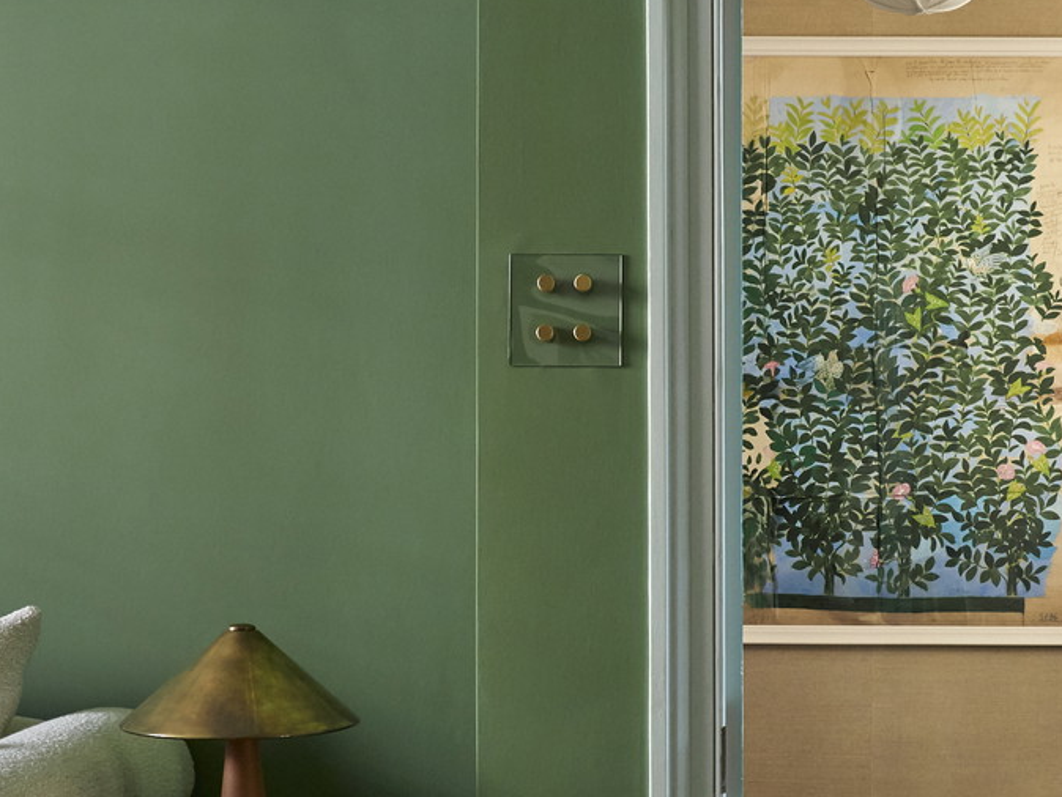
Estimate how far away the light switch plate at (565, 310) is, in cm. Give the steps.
Edges: (509, 310), (622, 310)
Real span ≈ 15.3 cm
Apparent span = 622 - 509 = 113 px
Focal length ≈ 1530 px
Distance from the camera = focal length × real span / apparent span = 1530 × 15.3 / 113 = 207.2 cm
